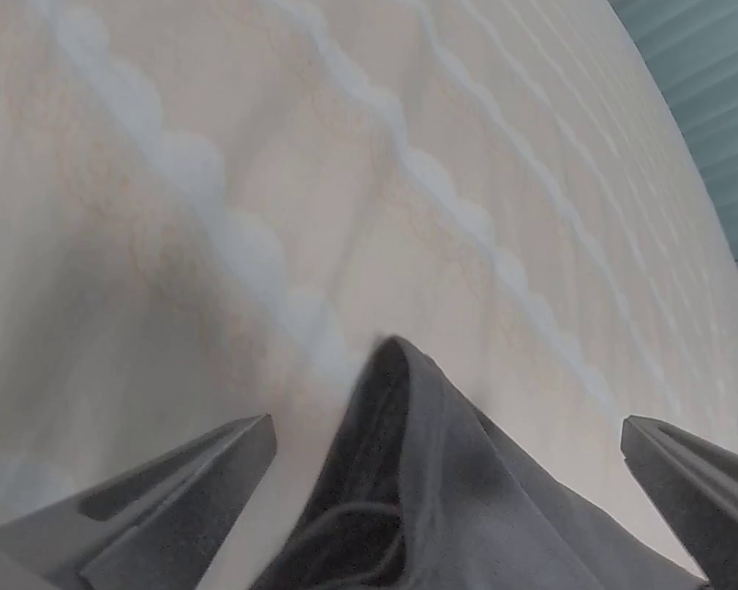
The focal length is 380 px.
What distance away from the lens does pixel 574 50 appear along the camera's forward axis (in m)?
0.32

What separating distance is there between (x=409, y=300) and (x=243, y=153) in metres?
0.07

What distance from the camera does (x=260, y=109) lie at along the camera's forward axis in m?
0.11

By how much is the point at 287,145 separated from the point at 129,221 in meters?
0.05

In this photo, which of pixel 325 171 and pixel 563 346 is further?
pixel 563 346

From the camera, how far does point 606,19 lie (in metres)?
0.55

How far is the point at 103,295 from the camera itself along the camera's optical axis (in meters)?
0.08

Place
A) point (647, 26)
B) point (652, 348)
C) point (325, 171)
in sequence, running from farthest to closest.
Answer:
1. point (647, 26)
2. point (652, 348)
3. point (325, 171)

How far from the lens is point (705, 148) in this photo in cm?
104.0

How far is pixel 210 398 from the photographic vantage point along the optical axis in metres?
0.09

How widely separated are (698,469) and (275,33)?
0.18 metres

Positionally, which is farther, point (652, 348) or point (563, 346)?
point (652, 348)

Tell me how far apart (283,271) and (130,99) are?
0.06 m

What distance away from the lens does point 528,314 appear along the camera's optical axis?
0.543 ft

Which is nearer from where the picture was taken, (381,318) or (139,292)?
(139,292)

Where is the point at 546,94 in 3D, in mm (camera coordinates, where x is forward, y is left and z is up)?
(238, -130, 150)

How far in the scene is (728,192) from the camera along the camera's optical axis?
1.09m

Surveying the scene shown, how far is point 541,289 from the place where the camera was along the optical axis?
17.5 centimetres

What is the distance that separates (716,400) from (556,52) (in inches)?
19.40

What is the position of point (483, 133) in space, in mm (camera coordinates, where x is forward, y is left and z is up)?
(176, -57, 83)

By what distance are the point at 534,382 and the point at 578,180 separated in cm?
15.5

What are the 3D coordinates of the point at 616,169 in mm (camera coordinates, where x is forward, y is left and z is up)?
(285, -224, 111)

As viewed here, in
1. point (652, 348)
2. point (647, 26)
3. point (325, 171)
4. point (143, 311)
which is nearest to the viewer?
point (143, 311)
